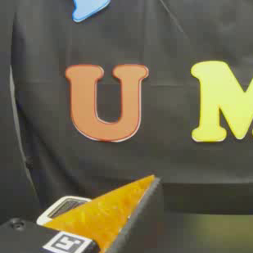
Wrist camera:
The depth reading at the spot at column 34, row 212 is 109.4 cm.
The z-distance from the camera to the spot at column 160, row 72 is 84.4 cm.
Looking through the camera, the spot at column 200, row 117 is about 82.2 cm away.
